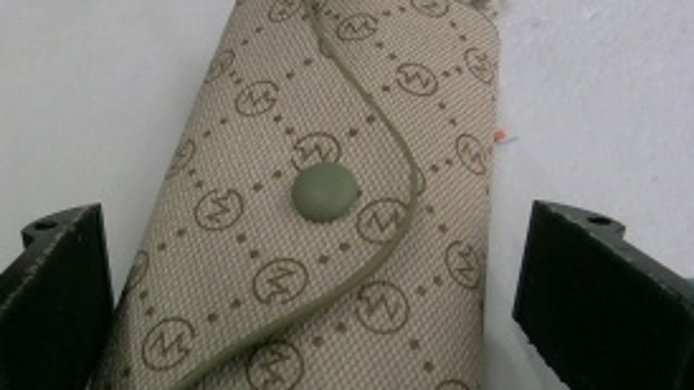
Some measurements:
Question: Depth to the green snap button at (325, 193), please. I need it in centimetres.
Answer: 8.6 cm.

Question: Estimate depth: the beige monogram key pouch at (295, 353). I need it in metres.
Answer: 0.080 m.

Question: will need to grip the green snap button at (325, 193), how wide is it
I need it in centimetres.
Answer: 1.0 cm.

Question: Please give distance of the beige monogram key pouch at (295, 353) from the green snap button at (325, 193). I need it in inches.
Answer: 1.0 in.

